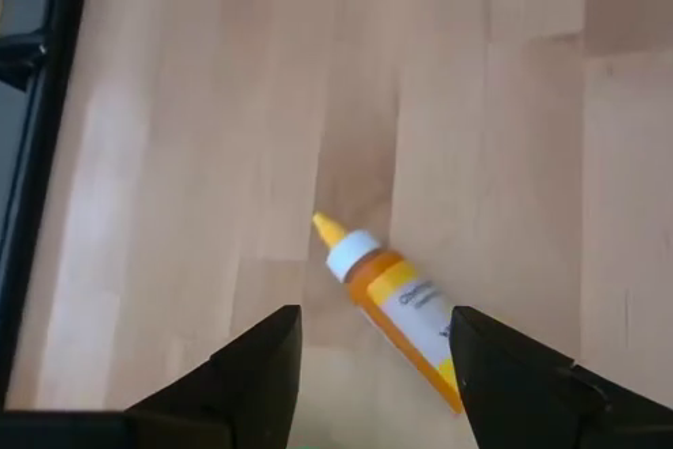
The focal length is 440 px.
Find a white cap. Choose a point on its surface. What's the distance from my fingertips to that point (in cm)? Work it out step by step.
Where the fingertips would meet: pixel (375, 326), depth ≈ 11.0 cm
White cap: pixel (359, 244), depth ≈ 21.4 cm
Ahead = object depth − fingertip depth = 21.4 − 11.0 = 10.4 cm
Right of the fingertips ≈ 0.2 cm
Down from the fingertips ≈ -2.2 cm
Straight-line distance = √(ahead² + right² + down²) = √(10.4² + 0.2² + (-2.2)²) = 10.6 cm
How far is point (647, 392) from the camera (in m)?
0.185
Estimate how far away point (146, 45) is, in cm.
33.9
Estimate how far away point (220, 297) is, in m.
0.274
